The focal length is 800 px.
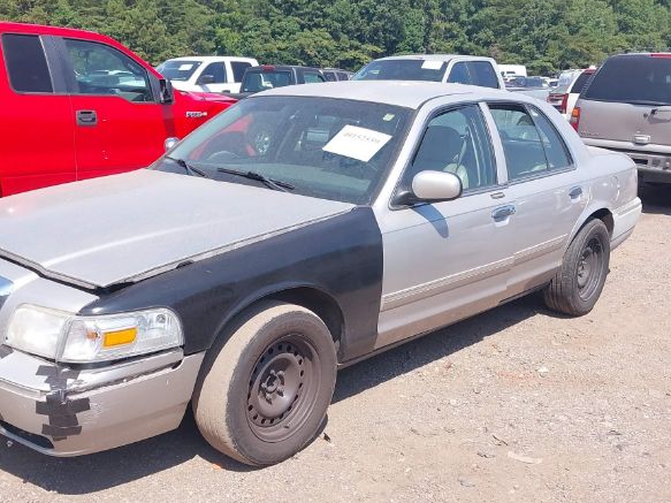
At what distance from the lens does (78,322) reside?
2.93m

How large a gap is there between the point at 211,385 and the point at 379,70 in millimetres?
10138

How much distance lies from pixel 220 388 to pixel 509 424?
1.75 meters

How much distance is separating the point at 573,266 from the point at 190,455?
3210 mm

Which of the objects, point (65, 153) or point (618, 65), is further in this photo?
point (618, 65)

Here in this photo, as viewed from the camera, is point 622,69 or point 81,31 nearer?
point 81,31

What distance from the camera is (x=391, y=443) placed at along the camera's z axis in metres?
3.96

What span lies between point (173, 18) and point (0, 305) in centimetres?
6122

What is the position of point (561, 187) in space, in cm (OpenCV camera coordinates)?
(149, -43, 543)

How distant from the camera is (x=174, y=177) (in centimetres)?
456

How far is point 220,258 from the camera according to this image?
334 centimetres

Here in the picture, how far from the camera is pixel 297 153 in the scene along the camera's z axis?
451cm

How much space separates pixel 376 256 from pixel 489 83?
9481 mm

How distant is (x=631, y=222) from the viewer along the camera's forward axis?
6615 millimetres

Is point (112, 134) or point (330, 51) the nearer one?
point (112, 134)

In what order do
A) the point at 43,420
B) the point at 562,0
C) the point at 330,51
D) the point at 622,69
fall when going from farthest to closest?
the point at 562,0
the point at 330,51
the point at 622,69
the point at 43,420

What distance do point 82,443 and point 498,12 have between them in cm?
7910

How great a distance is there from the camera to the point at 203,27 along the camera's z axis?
6217cm

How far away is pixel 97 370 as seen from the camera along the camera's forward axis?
294cm

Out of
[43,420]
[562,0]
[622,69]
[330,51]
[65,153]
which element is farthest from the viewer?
[562,0]

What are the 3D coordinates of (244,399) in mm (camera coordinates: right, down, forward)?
(-388, 634, 3387)

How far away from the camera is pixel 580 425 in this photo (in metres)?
4.32

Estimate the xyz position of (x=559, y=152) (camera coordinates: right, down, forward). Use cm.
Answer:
(155, -69, 569)
